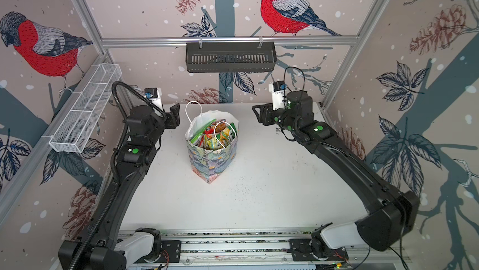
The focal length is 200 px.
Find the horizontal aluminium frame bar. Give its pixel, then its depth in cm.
(188, 42), 93.2 cm
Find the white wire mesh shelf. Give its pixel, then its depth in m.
(71, 135), 0.710 m
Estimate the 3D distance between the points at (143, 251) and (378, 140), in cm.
95.9
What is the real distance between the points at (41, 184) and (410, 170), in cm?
123.5
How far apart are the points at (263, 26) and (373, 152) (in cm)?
73.2
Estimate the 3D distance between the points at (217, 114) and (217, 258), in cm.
54.2
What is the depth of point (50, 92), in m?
0.699
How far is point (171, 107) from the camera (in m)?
0.658
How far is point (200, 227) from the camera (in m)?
0.810
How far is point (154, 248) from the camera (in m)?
0.661
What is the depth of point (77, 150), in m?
0.657
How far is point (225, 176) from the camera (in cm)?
93.7
